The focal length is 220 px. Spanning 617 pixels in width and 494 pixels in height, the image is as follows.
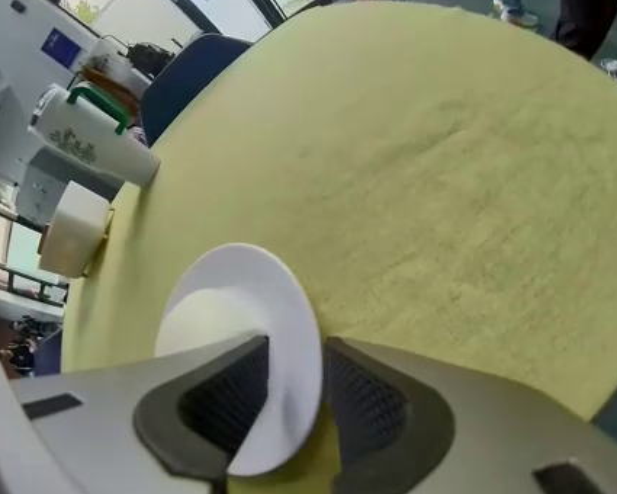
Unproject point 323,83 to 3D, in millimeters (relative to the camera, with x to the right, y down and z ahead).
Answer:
(17, -167, 193)

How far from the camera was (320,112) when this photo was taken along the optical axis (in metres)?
0.178

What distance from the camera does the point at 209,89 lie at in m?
0.375

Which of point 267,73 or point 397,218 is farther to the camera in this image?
point 267,73

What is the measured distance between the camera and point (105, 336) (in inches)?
10.01

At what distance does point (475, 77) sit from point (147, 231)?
0.407 meters

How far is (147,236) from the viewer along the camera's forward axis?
0.883 ft

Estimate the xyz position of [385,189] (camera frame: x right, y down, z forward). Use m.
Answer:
(0.047, -0.034, 0.126)

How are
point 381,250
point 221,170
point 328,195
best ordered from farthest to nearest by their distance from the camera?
1. point 221,170
2. point 328,195
3. point 381,250

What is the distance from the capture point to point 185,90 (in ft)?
1.425

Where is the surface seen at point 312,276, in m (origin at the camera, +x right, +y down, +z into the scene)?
(0.003, 0.018, 0.131)

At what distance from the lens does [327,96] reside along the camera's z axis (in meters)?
0.181

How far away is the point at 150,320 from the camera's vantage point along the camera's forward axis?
0.200 meters

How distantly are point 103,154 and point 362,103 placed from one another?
394 millimetres

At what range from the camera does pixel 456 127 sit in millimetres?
115

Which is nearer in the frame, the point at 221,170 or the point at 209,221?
the point at 209,221

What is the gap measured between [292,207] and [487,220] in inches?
4.74

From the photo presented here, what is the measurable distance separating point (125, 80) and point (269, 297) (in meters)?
2.976

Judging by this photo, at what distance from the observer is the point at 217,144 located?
25.2 centimetres

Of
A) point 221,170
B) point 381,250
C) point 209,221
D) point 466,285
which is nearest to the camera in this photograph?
point 466,285

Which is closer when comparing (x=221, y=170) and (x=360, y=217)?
(x=360, y=217)

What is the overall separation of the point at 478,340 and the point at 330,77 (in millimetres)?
247

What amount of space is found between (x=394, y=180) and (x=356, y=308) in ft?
0.255
